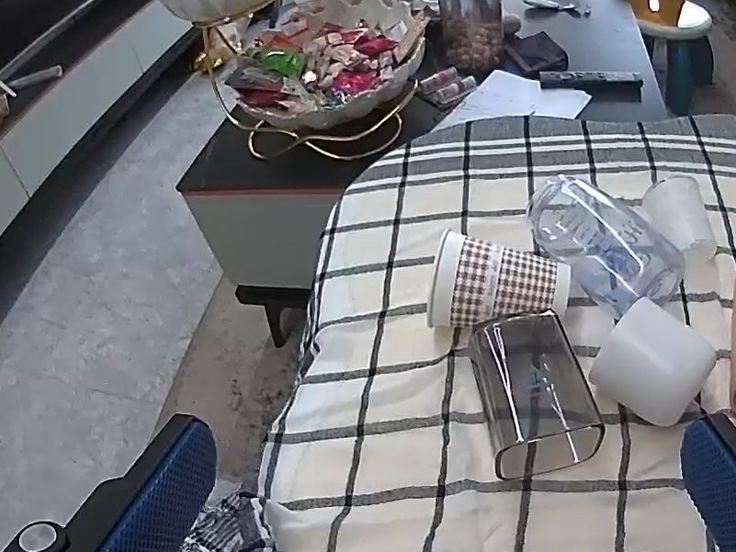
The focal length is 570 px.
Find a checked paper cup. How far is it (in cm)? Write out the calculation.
Position in the image: (497, 279)
Edges: (432, 278), (563, 312)
Size in the image = √((563 - 432)² + (312 - 278)²) = 135 px
Physical size ≈ 9.1 cm
Depth = focal length × physical size / size in the image = 570 × 9.1 / 135 = 38.4 cm
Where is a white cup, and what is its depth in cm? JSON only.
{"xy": [651, 362], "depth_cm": 32.0}
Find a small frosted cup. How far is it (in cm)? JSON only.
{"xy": [681, 210], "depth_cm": 42.3}
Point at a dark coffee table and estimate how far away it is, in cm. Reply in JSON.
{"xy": [603, 4], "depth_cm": 104.3}
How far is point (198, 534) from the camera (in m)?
0.288
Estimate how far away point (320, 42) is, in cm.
77.9
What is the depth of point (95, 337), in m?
1.103
